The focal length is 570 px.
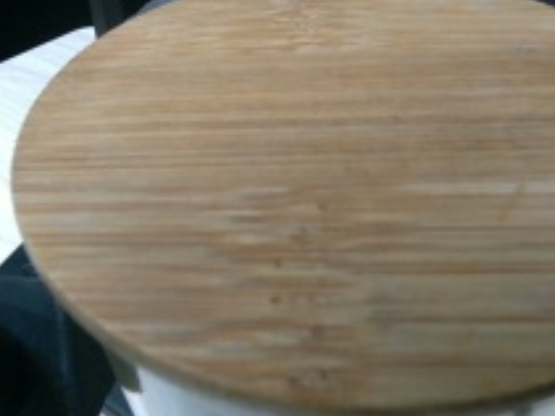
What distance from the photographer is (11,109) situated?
17.18 inches

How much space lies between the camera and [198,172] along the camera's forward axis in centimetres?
6.1

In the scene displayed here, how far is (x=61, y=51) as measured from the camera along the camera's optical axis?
0.508 metres

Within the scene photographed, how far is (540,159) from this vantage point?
61 mm

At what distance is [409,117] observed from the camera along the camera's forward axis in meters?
0.066

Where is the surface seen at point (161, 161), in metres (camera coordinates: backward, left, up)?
(-0.062, 0.013, 0.005)

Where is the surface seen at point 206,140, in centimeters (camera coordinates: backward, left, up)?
(-6.4, 0.8, 0.8)

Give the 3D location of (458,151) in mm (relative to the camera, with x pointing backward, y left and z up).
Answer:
(-62, -20, 6)

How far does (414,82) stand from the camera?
0.232ft

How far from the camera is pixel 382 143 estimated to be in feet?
0.207

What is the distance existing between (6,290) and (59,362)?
0.012 m

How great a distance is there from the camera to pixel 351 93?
0.070 meters

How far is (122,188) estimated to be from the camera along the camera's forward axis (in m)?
0.060

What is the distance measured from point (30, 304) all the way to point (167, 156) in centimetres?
3.3
